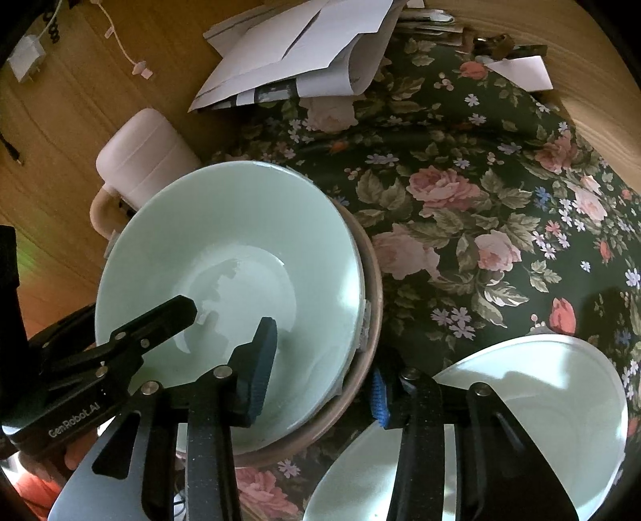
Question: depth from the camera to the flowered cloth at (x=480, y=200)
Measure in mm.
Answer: Approx. 155 mm.

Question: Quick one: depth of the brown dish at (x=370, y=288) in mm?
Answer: Approx. 97 mm.

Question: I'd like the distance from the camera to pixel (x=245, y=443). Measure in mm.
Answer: Approx. 71 mm.

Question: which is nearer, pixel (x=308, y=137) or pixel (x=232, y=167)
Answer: Pixel (x=232, y=167).

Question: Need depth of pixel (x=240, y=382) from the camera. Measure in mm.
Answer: Approx. 73 mm.

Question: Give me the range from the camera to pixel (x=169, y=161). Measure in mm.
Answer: Approx. 177 mm.

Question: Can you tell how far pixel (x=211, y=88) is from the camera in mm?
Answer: Approx. 183 mm.

